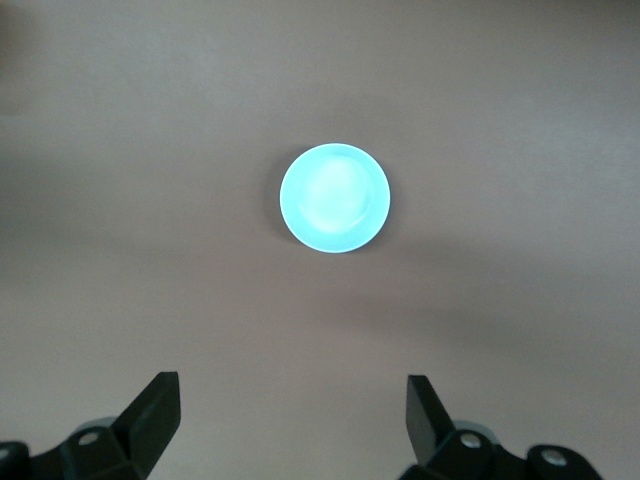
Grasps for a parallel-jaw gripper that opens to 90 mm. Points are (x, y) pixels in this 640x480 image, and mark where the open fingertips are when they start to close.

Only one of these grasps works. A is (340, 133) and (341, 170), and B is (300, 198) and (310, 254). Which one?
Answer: A

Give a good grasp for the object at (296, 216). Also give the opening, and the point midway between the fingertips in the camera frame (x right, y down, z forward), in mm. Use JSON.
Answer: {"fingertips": [[350, 204], [403, 203]], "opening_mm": 62, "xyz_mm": [63, -44, 449]}

